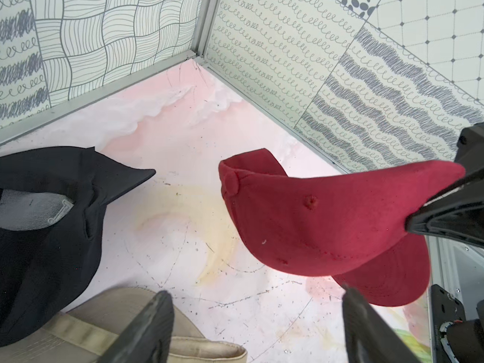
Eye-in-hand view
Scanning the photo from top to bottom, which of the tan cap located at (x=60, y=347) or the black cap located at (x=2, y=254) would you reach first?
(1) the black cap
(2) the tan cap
1

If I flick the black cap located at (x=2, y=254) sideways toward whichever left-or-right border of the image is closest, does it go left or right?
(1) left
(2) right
1

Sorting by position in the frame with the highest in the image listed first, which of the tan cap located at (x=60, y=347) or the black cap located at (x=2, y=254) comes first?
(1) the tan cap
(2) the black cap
2

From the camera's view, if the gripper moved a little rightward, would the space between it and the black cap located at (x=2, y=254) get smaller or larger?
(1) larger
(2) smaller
1

